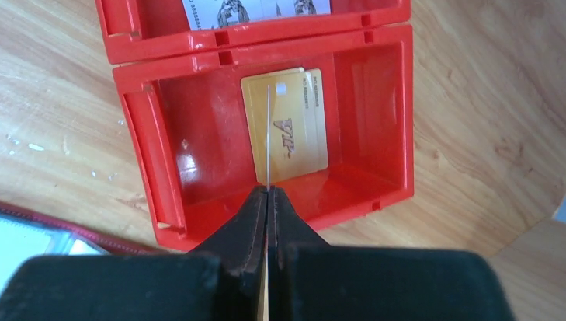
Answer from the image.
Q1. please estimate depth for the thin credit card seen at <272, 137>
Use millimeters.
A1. approximately 268 mm

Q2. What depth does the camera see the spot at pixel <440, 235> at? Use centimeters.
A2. approximately 39.3 cm

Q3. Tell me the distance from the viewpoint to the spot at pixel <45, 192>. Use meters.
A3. approximately 0.213 m

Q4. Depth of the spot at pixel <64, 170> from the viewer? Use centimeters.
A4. approximately 21.5 cm

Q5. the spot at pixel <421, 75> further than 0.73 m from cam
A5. nope

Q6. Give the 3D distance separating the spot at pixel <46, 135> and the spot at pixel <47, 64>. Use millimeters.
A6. approximately 45 mm

